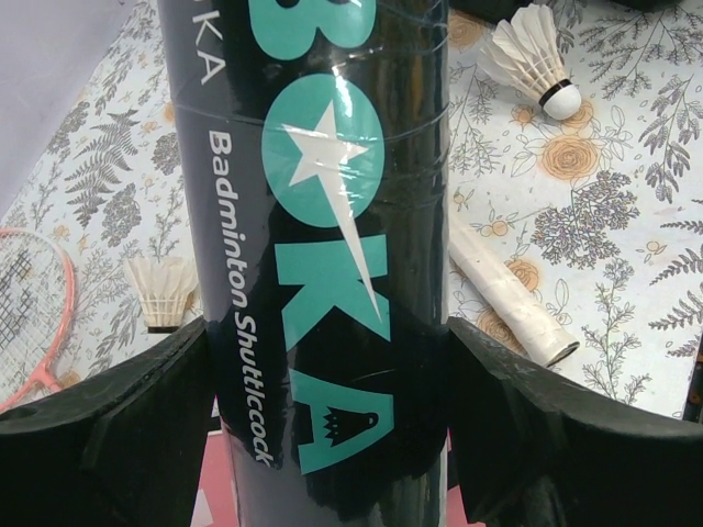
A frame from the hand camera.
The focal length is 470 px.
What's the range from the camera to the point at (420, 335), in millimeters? Roughly 109 millimeters.
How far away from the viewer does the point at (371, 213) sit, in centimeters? 9 centimeters or so.
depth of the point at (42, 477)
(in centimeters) The depth is 5 centimeters.
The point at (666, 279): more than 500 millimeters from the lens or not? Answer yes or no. no
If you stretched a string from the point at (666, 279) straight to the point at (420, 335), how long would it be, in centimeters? 28 centimeters or so.
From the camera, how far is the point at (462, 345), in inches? Around 5 inches.
